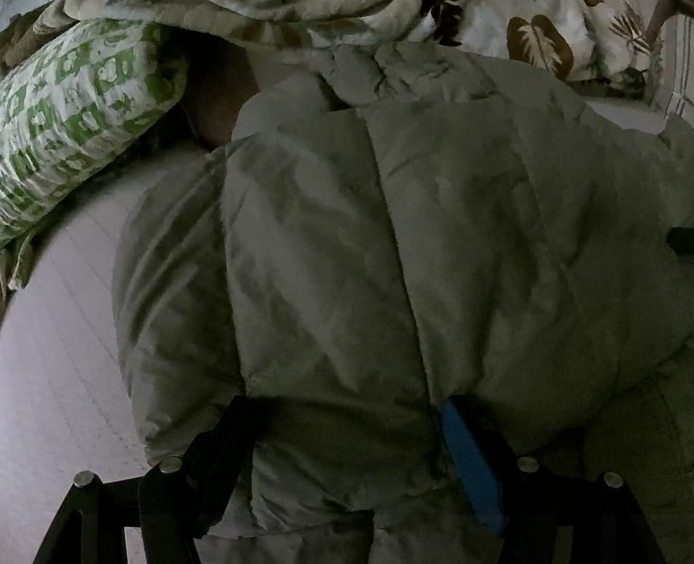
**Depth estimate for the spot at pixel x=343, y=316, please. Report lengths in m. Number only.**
0.109

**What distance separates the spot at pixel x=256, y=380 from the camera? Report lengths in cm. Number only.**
10.6

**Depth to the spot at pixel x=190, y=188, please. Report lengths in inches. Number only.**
5.6

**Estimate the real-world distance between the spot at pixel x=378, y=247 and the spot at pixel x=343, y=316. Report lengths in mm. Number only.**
29

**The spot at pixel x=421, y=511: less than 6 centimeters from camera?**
No

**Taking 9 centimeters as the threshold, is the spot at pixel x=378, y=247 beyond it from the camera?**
Yes

